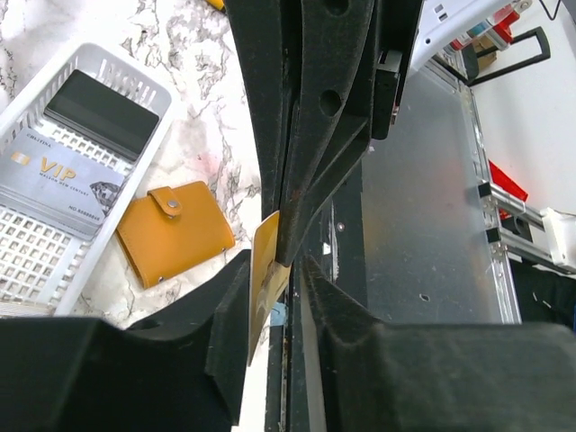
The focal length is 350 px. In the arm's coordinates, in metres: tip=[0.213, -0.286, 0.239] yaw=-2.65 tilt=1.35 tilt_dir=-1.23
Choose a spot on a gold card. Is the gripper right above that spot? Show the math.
Gold card: pixel (268, 274)
Going straight down, the gripper lands at: (268, 268)
Error right in the image ≈ 0.003 m
Error up in the image ≈ -0.001 m
Image right, in the arm's axes = (cos(yaw), sin(yaw)) = (cos(-2.65), sin(-2.65)) = (-0.882, -0.472)
Image up, in the arm's axes = (-sin(yaw), cos(yaw)) = (0.472, -0.882)
Move = error right × image right + error up × image up = 0.003 × (-0.882, -0.472) + (-0.001) × (0.472, -0.882) = (-0.003, -0.001) m
New position = tip + move = (0.213, -0.286) + (-0.003, -0.001) = (0.210, -0.287) m
Length of the move = √((-0.003)² + (-0.001)²) = 0.003 m
Lined up (within 0.02 m)? 0.003 < 0.02, so yes
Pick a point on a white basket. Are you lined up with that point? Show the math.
White basket: pixel (47, 265)
Going straight down, the gripper lands at: (268, 268)
Error right in the image ≈ -0.088 m
Error up in the image ≈ 0.041 m
Image right, in the arm's axes = (cos(yaw), sin(yaw)) = (cos(-2.65), sin(-2.65)) = (-0.882, -0.472)
Image up, in the arm's axes = (-sin(yaw), cos(yaw)) = (0.472, -0.882)
Move = error right × image right + error up × image up = -0.088 × (-0.882, -0.472) + 0.041 × (0.472, -0.882) = (0.097, 0.005) m
New position = tip + move = (0.213, -0.286) + (0.097, 0.005) = (0.310, -0.281) m
Length of the move = √(0.097² + 0.005²) = 0.097 m
Lined up (within 0.02 m)? 0.097 ≥ 0.02, so no
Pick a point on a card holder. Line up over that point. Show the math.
Card holder: pixel (171, 229)
Going straight down, the gripper lands at: (268, 268)
Error right in the image ≈ 0.004 m
Error up in the image ≈ 0.088 m
Image right, in the arm's axes = (cos(yaw), sin(yaw)) = (cos(-2.65), sin(-2.65)) = (-0.882, -0.472)
Image up, in the arm's axes = (-sin(yaw), cos(yaw)) = (0.472, -0.882)
Move = error right × image right + error up × image up = 0.004 × (-0.882, -0.472) + 0.088 × (0.472, -0.882) = (0.038, -0.080) m
New position = tip + move = (0.213, -0.286) + (0.038, -0.080) = (0.251, -0.366) m
Length of the move = √(0.038² + (-0.080)²) = 0.089 m
Already lined up (within 0.02 m)? 0.089 ≥ 0.02, so no
